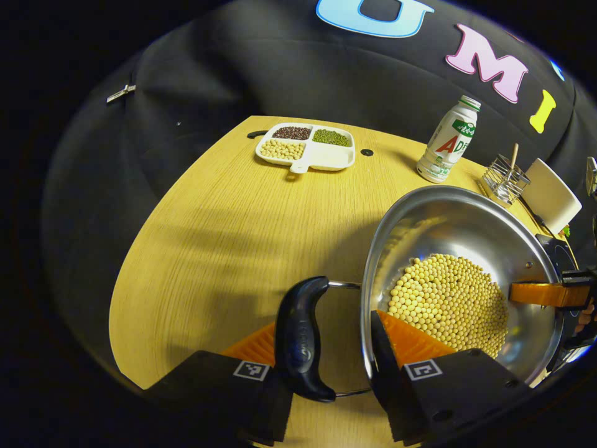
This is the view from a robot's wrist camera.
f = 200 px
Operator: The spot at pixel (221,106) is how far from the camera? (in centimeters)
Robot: 43.3 centimeters.
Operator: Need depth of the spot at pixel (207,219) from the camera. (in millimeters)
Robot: 221 millimeters.
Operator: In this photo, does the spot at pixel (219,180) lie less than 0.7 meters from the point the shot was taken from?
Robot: Yes.
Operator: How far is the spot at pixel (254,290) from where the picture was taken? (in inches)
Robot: 6.7 inches.
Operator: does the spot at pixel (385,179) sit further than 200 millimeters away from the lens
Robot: Yes.
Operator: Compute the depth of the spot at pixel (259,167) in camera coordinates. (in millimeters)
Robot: 294 millimeters.
